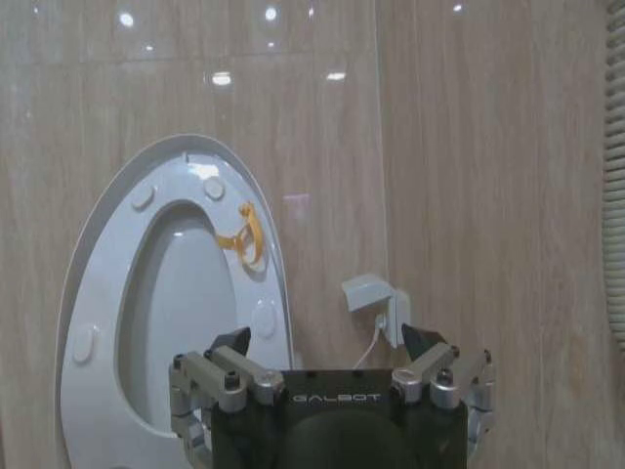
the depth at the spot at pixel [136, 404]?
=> 21.0 inches.
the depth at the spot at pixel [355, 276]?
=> 35.0 inches.
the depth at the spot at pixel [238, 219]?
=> 21.8 inches.
